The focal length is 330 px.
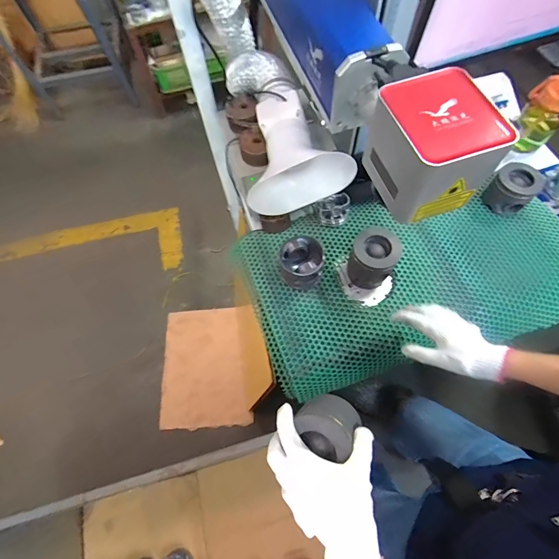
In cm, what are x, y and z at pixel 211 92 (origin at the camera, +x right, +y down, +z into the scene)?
(-14.6, -40.0, 69.8)

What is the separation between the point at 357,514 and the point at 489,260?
23.99 inches

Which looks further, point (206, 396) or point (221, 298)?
point (221, 298)

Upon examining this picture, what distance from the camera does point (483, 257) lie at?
722 millimetres

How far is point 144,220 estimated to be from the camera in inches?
69.46

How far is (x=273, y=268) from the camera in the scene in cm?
71.5

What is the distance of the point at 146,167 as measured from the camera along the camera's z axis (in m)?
2.11

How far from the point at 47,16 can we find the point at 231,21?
2.04 m

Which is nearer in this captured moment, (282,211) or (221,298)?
(282,211)

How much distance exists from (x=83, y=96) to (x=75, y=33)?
440 mm

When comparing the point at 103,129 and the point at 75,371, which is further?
the point at 103,129

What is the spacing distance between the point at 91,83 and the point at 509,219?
226.6 centimetres

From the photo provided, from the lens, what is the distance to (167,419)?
132.9 centimetres

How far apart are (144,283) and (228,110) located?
145.9 centimetres

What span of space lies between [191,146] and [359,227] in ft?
5.26

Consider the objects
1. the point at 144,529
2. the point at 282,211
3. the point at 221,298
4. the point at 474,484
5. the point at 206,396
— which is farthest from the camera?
the point at 221,298

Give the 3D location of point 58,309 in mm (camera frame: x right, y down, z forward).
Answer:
(-1202, 163, 1776)

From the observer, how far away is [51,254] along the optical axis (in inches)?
69.39

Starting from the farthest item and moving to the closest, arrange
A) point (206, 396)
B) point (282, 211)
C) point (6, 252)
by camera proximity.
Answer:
point (6, 252)
point (206, 396)
point (282, 211)

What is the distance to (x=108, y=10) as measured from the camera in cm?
177.3

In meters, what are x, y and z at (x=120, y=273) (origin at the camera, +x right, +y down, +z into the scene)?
(-0.923, -0.037, 1.898)

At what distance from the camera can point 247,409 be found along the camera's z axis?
1328 millimetres

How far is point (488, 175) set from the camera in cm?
71.4
